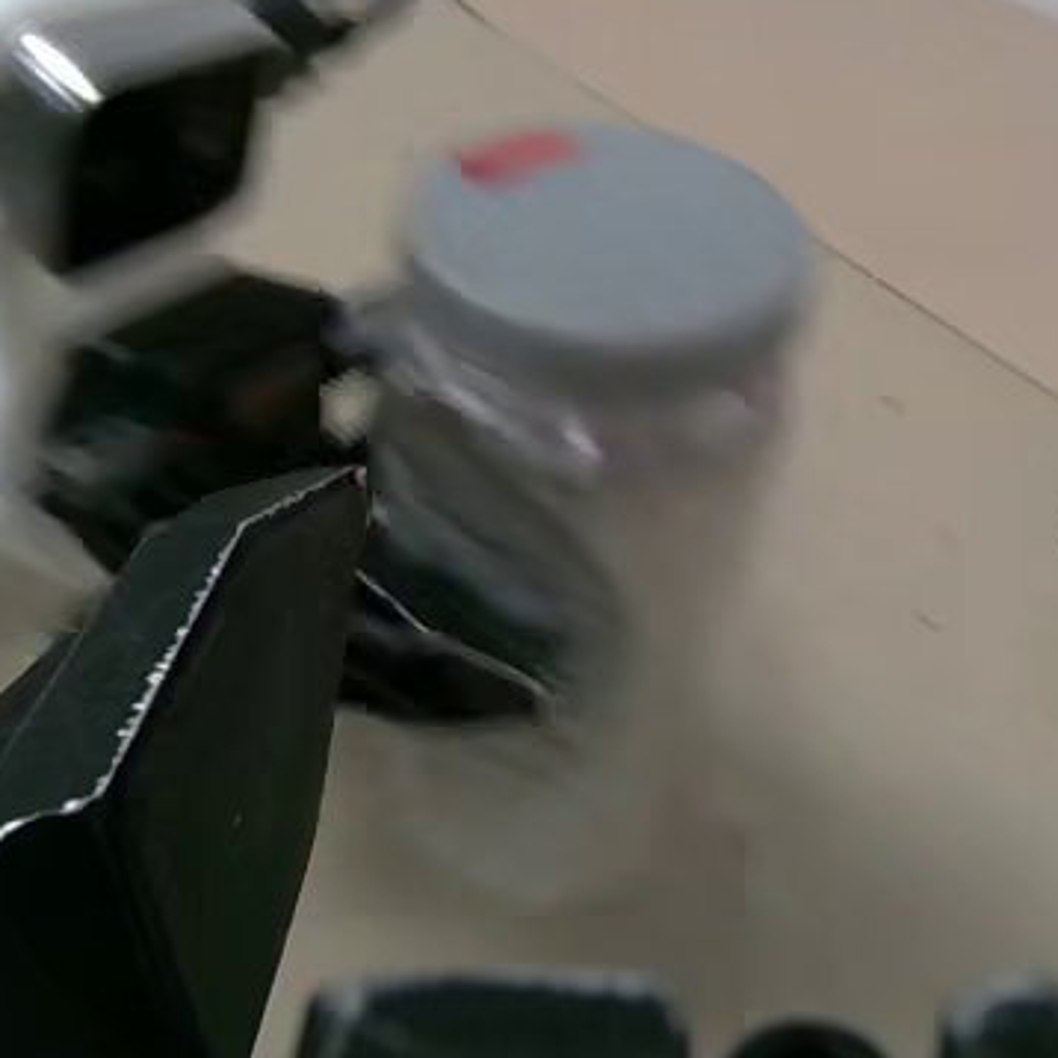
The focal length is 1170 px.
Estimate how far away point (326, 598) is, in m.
0.09
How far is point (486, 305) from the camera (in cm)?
13.1
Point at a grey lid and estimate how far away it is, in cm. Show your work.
Pixel: (586, 261)
Endpoints: (405, 250), (812, 269)
Size in the image = sqrt((812 - 405)^2 + (269 - 250)^2) = 407 px
Real size: about 4.9 cm
Depth = focal length * real size / size in the image = 1170 * 4.9 / 407 = 14.1 cm
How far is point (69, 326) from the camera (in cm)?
19.3
